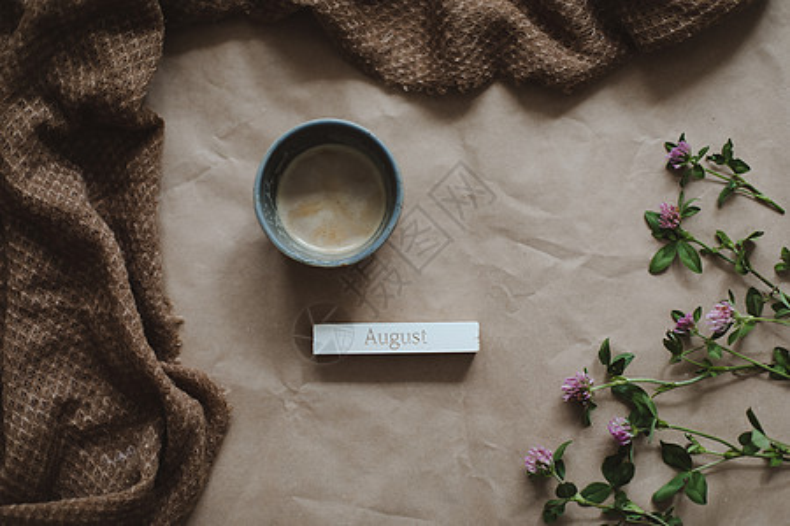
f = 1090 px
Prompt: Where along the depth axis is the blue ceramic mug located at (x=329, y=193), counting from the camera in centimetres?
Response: 63.6

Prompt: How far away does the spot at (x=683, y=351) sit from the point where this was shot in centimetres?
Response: 63.4

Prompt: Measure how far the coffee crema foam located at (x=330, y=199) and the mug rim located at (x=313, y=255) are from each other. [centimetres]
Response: 3.6

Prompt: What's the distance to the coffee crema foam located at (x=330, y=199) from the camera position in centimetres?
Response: 63.6

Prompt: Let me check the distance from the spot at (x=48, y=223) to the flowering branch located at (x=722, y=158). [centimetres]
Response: 38.4

